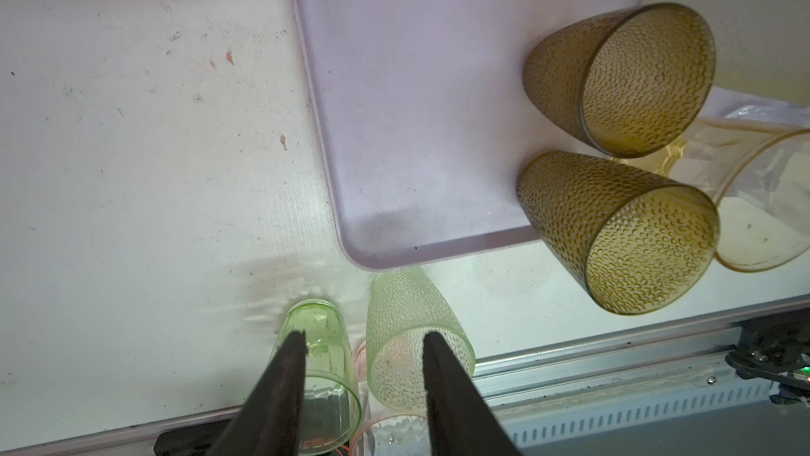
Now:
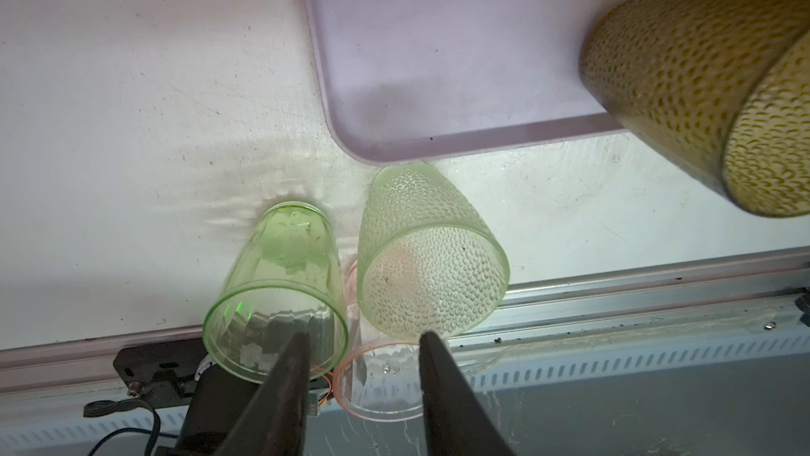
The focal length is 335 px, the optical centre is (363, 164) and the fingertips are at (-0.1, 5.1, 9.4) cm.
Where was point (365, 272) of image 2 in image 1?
[373, 360]
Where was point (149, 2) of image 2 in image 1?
[217, 170]
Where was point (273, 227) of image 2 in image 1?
[299, 323]
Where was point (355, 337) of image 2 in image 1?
[366, 411]
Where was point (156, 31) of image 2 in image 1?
[220, 188]
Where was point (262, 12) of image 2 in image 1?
[294, 172]
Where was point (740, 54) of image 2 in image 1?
[593, 211]
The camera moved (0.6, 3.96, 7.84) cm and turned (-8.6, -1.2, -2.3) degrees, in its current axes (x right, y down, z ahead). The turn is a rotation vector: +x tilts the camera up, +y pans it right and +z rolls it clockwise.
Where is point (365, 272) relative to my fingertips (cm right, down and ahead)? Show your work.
In image 1: (373, 360)
Lens distortion: small, but non-square pixels can throw off triangulation
Depth ≈ 15.1 cm
Right of the camera ≈ 0.1 cm
Down from the camera ≈ 4.5 cm
Offset = (right, down, depth) - fingertips = (0.1, 4.5, 15.1) - (-0.1, 5.1, 9.4) = (0.2, -0.6, 5.7) cm
Between the fingers? no
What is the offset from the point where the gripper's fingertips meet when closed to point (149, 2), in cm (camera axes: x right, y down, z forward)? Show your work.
In image 1: (217, 170)
Lens distortion: small, but non-square pixels can throw off triangulation
Depth ≈ 16.9 cm
Right of the camera ≈ -10.8 cm
Down from the camera ≈ -7.7 cm
Offset = (right, down, depth) - fingertips = (-10.8, -7.7, 16.9) - (-0.1, 5.1, 9.4) = (-10.7, -12.8, 7.5) cm
Between the fingers? no
